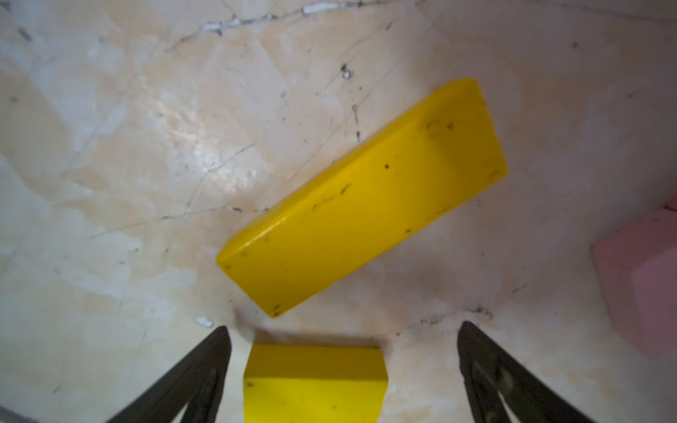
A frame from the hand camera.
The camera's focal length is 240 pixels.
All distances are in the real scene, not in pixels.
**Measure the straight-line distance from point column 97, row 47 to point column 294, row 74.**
approx. 54 millimetres

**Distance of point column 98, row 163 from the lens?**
approx. 76 millimetres

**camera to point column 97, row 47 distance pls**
approx. 65 millimetres

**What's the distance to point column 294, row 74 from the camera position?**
approx. 71 millimetres

